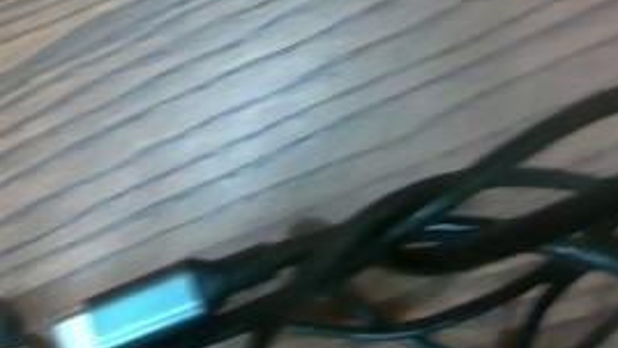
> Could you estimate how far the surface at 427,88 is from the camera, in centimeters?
24.4
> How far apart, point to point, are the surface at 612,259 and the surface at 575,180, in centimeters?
2.5
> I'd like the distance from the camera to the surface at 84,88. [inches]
9.5
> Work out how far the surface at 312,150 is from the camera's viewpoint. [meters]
0.242
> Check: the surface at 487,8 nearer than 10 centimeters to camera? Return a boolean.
false
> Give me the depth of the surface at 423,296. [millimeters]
242
